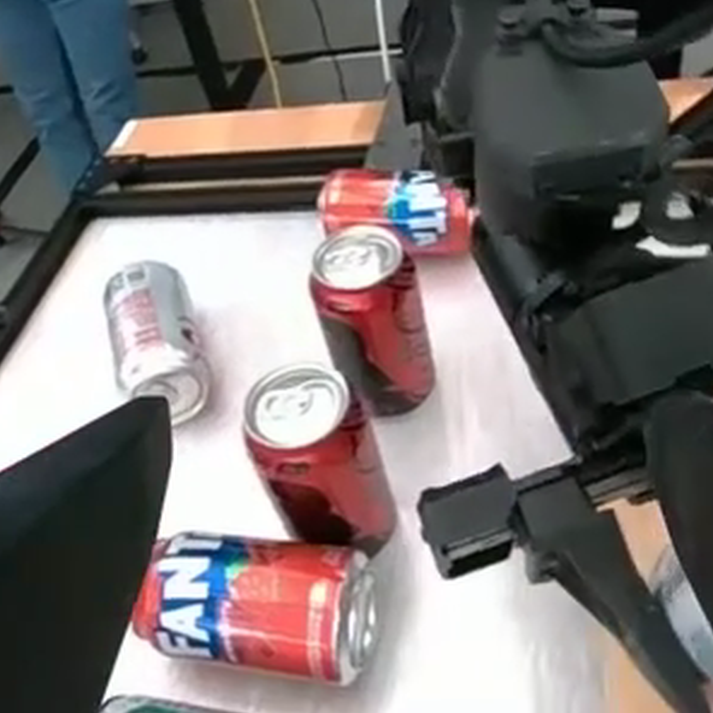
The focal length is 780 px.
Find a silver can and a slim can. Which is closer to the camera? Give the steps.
Silver can: pixel (150, 321), depth ≈ 54.6 cm
Slim can: pixel (258, 605), depth ≈ 38.2 cm
Comparison: 38.2 < 54.6
Answer: slim can
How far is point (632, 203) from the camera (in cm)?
27.3
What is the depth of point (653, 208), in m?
0.262
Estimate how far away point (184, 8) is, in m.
2.275
